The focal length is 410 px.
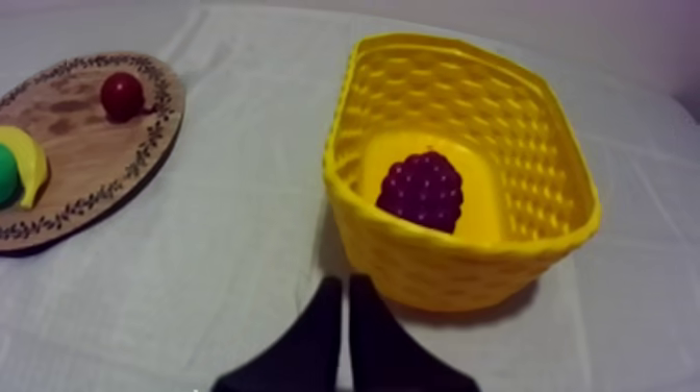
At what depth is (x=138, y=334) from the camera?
0.238m

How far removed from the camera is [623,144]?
465mm

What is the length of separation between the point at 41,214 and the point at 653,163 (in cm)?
70.7

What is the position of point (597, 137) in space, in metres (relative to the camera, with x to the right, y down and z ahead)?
(0.311, -0.080, 0.465)

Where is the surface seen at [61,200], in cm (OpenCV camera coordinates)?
(-26.5, 0.3, 28.8)

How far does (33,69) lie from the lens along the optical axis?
17.03 inches

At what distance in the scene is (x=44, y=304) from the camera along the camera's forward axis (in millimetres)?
234

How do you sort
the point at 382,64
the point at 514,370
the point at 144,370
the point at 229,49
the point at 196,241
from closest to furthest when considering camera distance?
the point at 144,370
the point at 514,370
the point at 196,241
the point at 382,64
the point at 229,49

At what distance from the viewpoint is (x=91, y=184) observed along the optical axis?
30.5 centimetres

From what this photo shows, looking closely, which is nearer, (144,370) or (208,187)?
(144,370)

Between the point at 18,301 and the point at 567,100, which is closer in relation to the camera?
the point at 18,301

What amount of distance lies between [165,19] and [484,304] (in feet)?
1.961

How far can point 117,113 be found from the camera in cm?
35.1

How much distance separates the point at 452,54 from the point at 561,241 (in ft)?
0.698

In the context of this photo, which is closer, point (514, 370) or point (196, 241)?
point (514, 370)

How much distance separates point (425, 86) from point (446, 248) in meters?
0.219

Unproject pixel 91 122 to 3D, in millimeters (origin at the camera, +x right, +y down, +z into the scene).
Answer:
(-288, -80, 358)

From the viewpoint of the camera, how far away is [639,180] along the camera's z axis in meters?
0.419

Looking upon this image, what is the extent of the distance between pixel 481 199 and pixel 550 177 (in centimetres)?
7.5

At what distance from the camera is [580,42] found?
22.72 inches

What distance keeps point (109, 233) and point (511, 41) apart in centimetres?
61.5

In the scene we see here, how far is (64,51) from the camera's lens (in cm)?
46.9

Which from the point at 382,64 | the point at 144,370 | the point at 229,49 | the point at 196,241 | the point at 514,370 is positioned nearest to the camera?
the point at 144,370
